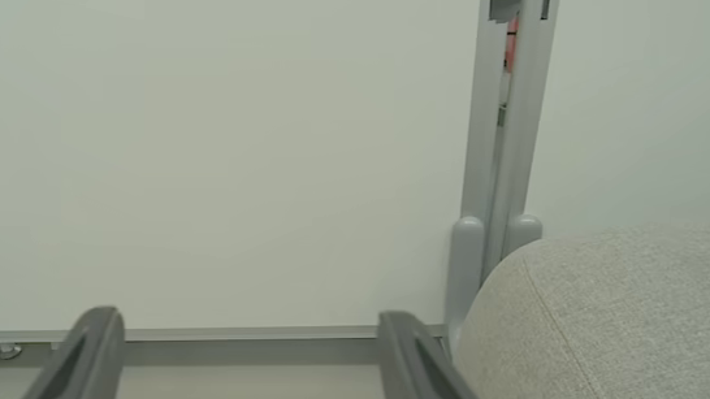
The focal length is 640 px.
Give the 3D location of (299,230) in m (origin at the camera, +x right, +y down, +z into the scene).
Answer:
(-0.069, 0.040, 0.813)

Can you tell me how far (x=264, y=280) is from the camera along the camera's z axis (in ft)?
2.737

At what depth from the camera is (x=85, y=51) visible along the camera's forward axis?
70.7 cm

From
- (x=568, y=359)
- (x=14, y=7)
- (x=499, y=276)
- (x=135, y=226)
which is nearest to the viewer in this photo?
(x=568, y=359)

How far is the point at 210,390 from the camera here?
0.847 m

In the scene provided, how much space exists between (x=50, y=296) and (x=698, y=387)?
0.751 meters

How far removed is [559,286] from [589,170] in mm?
368

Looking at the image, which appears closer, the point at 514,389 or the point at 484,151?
the point at 514,389

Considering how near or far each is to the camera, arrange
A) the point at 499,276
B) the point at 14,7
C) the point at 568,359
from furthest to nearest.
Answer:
the point at 14,7
the point at 499,276
the point at 568,359

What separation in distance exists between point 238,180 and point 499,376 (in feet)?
1.408

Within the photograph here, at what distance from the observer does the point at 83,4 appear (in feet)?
2.266

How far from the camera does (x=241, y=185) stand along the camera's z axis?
78.4cm

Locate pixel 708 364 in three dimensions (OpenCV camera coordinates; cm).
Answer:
(18.5, 8.9, 36.8)

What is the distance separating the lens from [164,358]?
2.998 feet

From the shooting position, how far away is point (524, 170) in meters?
0.808

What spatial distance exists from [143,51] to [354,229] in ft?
1.086

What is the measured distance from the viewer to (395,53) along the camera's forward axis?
0.746m

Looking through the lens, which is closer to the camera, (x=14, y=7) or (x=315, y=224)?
(x=14, y=7)

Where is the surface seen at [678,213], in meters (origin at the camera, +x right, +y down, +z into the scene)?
(0.376, 0.021, 0.838)

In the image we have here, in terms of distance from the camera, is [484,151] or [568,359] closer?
[568,359]

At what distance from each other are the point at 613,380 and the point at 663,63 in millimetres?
497

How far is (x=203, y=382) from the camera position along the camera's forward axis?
86.3 cm

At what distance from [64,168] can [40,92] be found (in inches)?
3.74
